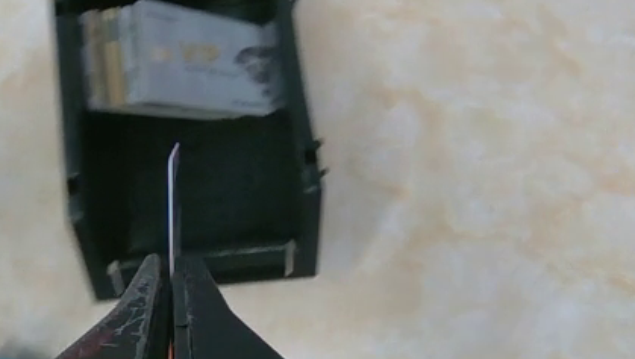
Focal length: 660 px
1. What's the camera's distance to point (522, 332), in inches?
15.7 in
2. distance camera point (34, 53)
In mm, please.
378 mm
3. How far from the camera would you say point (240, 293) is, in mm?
376 mm
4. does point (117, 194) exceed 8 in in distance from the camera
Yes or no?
yes
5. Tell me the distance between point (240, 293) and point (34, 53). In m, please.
0.192 m
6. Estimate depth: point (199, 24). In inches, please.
14.0 in
